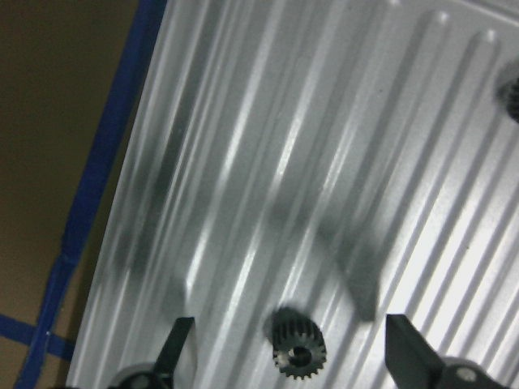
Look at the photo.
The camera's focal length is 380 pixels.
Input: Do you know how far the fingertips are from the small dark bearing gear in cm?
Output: 1.2 cm from the fingertips.
